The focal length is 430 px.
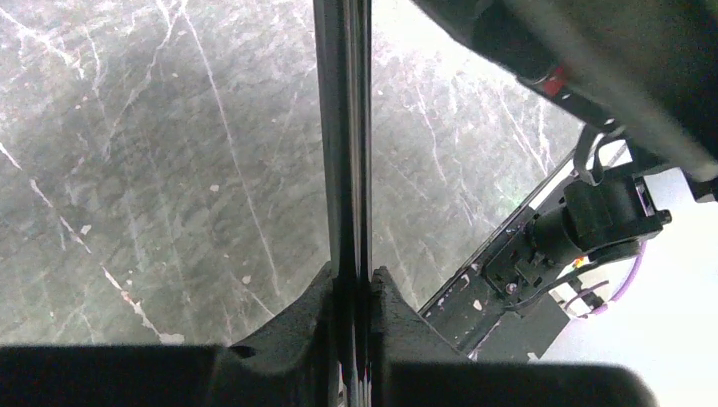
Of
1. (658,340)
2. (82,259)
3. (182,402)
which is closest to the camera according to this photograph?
(182,402)

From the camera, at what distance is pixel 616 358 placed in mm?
474

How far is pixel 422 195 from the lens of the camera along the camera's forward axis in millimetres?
484

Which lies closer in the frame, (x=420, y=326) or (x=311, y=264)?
(x=420, y=326)

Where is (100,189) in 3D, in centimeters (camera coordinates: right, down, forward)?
(-23.1, -1.2, 39.5)

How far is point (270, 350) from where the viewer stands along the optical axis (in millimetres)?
77

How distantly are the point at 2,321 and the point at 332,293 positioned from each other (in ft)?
1.173

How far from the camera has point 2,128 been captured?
392 mm

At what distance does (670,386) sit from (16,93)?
2.466 feet

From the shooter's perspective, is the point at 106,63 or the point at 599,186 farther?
the point at 106,63

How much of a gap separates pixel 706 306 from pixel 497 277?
0.325m

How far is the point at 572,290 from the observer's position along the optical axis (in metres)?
0.489

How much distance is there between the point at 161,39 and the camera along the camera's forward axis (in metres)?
0.467

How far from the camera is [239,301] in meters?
0.392

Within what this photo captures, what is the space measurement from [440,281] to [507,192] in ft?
0.491

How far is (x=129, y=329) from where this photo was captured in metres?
0.361

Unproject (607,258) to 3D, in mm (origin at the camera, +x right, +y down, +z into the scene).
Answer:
(234, 52, 393)

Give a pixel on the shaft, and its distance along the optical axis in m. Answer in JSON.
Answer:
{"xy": [347, 127], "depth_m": 0.082}
